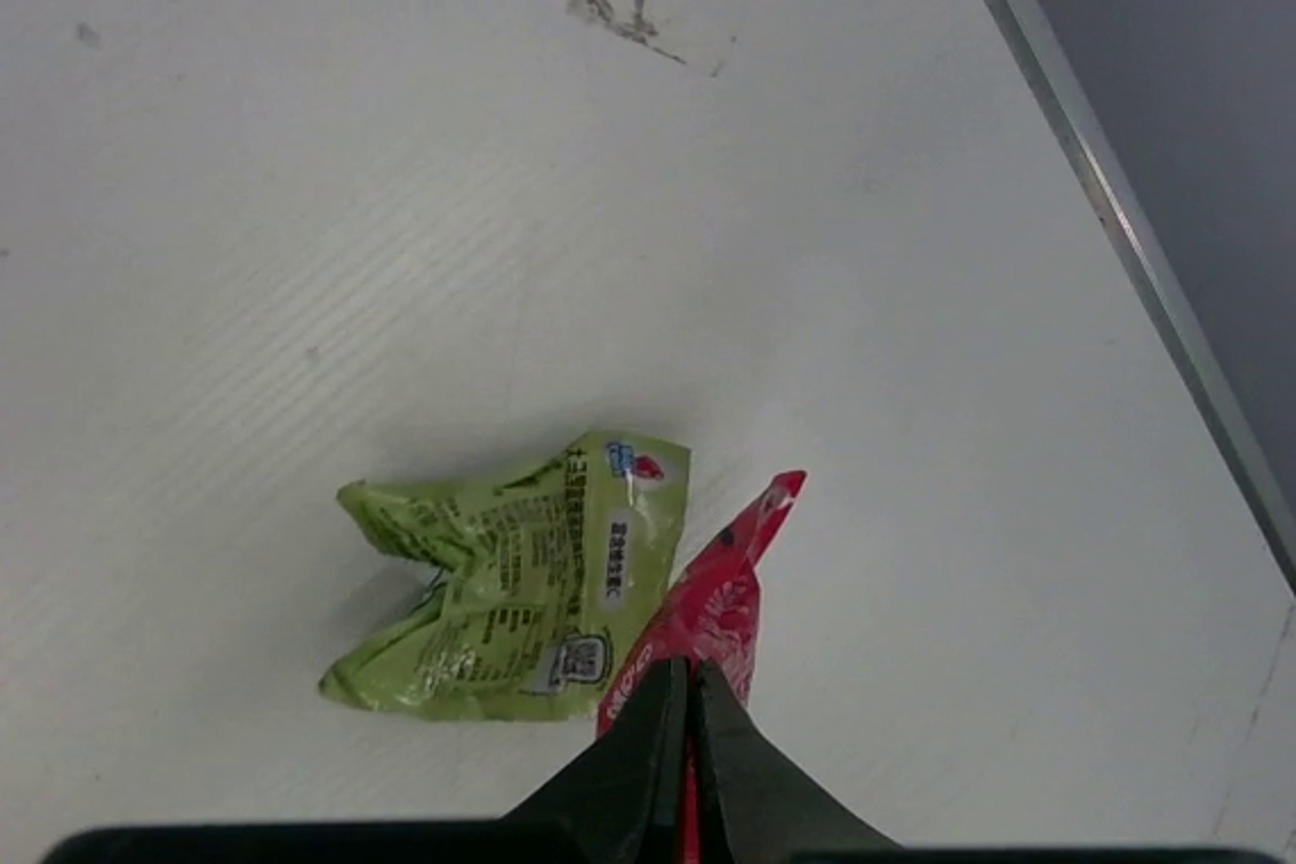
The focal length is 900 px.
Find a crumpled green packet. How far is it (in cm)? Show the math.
Position in the image: (505, 580)
Opposite edges: (491, 718), (515, 469)
Apparent span = √((515 - 491)² + (718 - 469)²) = 250 px
Physical span ≈ 6.9 cm
Distance = focal length × physical span / apparent span = 900 × 6.9 / 250 = 24.8 cm
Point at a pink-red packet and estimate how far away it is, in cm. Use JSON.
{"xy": [726, 603], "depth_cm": 18.8}
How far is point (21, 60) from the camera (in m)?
0.202
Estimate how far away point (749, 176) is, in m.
0.256
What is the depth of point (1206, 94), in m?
0.282
